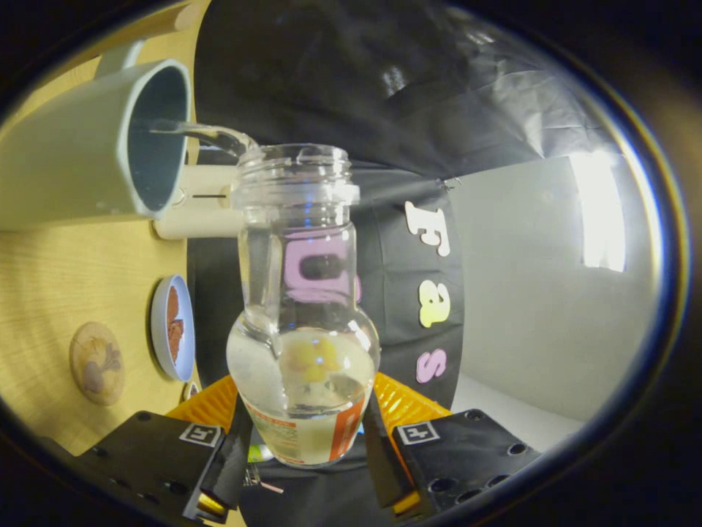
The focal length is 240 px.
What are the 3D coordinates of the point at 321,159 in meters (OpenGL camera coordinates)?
(-0.008, 0.038, -0.068)

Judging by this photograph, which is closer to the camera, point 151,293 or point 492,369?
point 151,293

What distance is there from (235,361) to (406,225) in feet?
4.004

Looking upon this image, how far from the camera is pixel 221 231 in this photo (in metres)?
0.326

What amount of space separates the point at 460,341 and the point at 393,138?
1.306m

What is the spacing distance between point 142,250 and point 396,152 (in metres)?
1.176

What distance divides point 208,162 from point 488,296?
1.811m

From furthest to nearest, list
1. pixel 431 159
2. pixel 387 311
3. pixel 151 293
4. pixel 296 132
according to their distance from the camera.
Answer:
1. pixel 431 159
2. pixel 387 311
3. pixel 296 132
4. pixel 151 293

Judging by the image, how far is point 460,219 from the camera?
5.219 feet

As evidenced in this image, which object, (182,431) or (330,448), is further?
(330,448)

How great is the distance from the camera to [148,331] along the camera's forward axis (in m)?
0.214

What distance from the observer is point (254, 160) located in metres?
0.066

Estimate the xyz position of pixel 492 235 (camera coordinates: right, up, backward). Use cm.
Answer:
(97.7, 22.5, -142.9)

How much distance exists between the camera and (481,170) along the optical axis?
1248 millimetres

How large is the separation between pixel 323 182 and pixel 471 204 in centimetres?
175.8

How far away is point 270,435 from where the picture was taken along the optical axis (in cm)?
8.0

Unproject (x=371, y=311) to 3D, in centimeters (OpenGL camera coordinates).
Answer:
(8.6, -22.2, -96.1)

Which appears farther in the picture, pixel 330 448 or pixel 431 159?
pixel 431 159

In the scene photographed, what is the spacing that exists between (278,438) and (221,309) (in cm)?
70.4

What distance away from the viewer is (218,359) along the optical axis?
619mm

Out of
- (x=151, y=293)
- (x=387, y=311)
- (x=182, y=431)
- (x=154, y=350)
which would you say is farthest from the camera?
(x=387, y=311)

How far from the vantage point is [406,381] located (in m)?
0.992

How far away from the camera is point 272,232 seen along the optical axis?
2.76 inches
